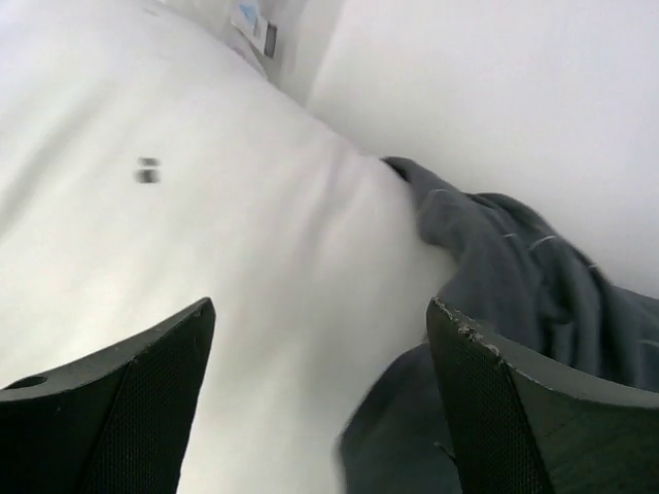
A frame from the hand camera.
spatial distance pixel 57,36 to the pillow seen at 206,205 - 145 millimeters
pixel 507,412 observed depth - 86 millimeters
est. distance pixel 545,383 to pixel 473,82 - 449 millimeters
